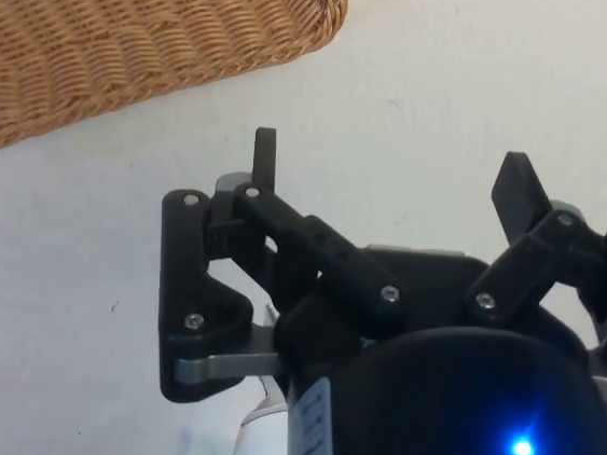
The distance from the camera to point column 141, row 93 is 0.455 m.
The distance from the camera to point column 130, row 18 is 0.470 m.
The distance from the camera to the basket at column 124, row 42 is 0.468 m.
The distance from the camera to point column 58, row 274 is 0.620 m.
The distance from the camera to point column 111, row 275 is 0.632 m.
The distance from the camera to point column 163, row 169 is 0.565 m.
